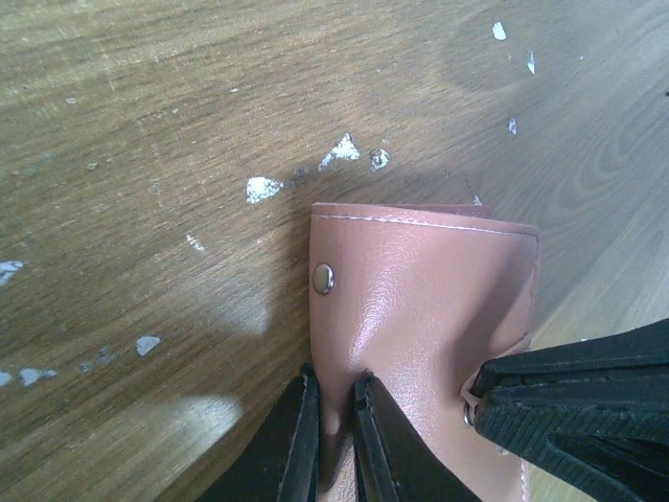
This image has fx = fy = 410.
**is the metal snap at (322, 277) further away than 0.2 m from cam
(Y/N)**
N

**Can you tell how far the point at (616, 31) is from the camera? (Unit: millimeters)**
Around 193 mm.

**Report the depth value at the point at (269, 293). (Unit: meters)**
It's 0.092 m away.

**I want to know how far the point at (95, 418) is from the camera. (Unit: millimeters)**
The point at (95, 418) sits about 72 mm away.

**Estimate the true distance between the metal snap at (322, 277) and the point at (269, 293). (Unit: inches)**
Close to 0.5 in.

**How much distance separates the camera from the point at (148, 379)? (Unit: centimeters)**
Somewhere near 7.7 cm.

